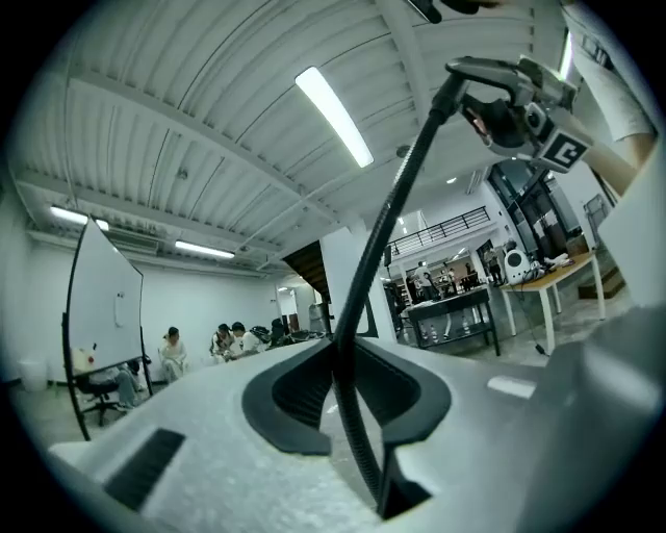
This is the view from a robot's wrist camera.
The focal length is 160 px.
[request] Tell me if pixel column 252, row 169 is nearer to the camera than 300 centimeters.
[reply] Yes.
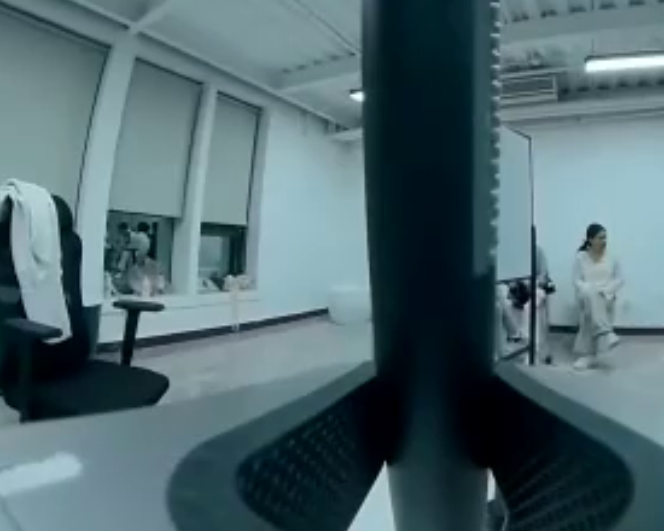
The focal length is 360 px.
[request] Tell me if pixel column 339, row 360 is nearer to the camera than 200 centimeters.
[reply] No.
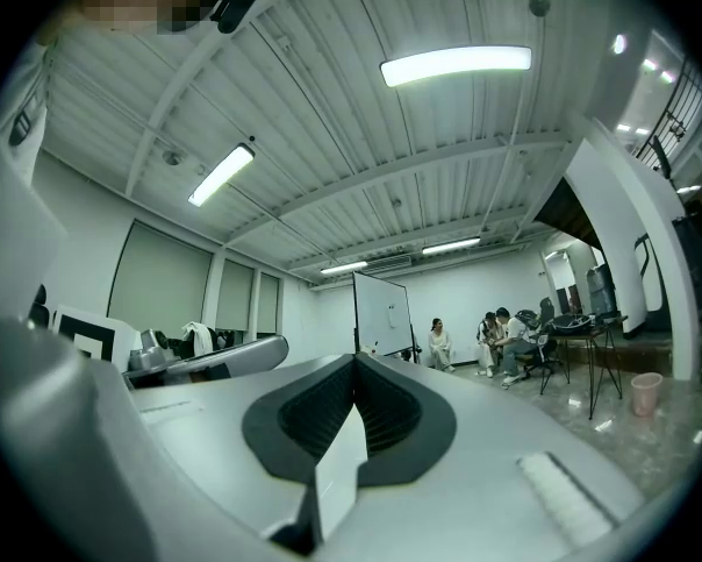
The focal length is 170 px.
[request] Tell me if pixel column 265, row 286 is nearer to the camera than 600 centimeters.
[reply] Yes.
